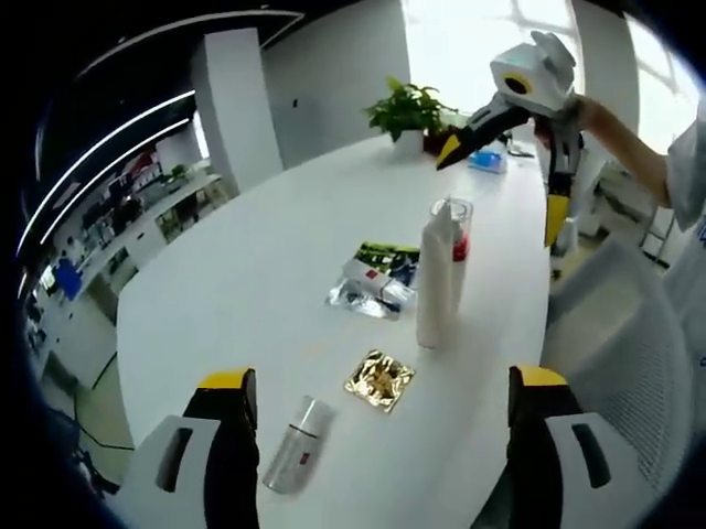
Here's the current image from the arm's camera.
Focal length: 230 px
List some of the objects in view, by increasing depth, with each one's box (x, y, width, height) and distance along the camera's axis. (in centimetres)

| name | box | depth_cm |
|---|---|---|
| white tube | [416, 202, 36, 146] | 18.1 |
| clear plastic cup | [431, 197, 42, 65] | 20.3 |
| gold foil packet | [344, 349, 71, 64] | 25.3 |
| blue tissue pack | [468, 149, 37, 25] | 72.1 |
| green potted plant | [365, 77, 89, 81] | 81.7 |

